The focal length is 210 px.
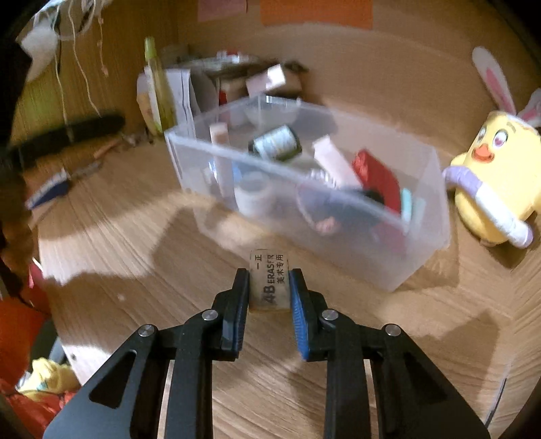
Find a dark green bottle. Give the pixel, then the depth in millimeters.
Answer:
(275,144), 218 millimeters

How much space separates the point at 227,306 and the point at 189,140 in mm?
154

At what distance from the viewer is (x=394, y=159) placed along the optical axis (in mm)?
213

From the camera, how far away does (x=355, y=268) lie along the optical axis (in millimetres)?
156

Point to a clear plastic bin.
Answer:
(389, 256)

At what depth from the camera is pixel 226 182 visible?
0.183 metres

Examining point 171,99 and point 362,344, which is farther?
point 171,99

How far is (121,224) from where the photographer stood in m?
0.208

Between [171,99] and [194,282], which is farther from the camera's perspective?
[171,99]

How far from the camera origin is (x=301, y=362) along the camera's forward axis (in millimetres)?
117

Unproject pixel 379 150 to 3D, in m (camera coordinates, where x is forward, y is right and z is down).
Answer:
(0.219, 0.139, -0.091)

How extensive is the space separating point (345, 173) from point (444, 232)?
0.131 metres

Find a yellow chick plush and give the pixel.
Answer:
(490, 182)

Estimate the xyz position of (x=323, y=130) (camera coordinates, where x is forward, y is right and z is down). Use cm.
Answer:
(24.9, 7.5, -12.4)

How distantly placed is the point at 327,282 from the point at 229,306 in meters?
0.101

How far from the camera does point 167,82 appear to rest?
0.285 meters

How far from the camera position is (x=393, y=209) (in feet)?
0.573

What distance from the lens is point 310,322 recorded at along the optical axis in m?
0.072

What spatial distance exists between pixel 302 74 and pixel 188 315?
40.0cm

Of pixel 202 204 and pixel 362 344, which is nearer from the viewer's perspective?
pixel 362 344
